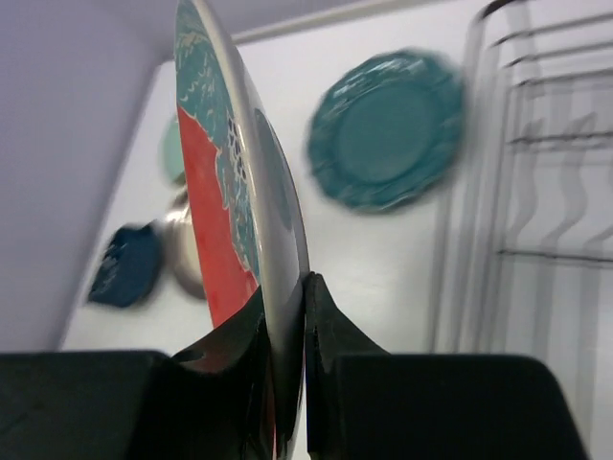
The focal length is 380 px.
Operator: Which of these two is further from the camera: the spot at x=403, y=80, the spot at x=519, y=97?
Robot: the spot at x=403, y=80
Operator: I want to know how far the spot at x=468, y=402 is from the camera.
Robot: 32 mm
Operator: How far would I have to move to get from the spot at x=403, y=80 to the spot at x=479, y=46 in a straight line?
Robot: 88 mm
Operator: What's the length of the vector from the spot at x=468, y=402 to the spot at x=255, y=176?
Robot: 90 mm
Operator: How far into the scene is the spot at x=479, y=46, counting from the camera?
Robot: 422 mm
